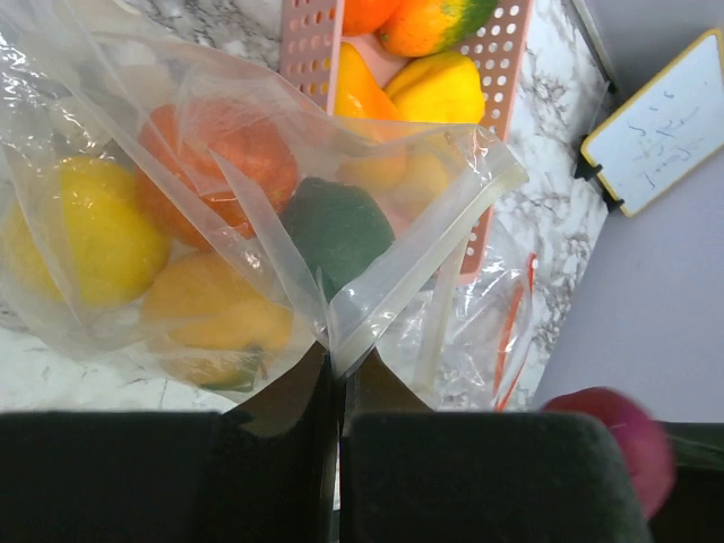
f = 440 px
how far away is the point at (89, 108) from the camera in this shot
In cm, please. approximately 24.0 cm
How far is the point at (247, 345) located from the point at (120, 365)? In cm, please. approximately 15.5 cm
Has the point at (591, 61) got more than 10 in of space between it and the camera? yes
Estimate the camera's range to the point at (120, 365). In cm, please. approximately 32.4 cm
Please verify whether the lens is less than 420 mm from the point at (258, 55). yes
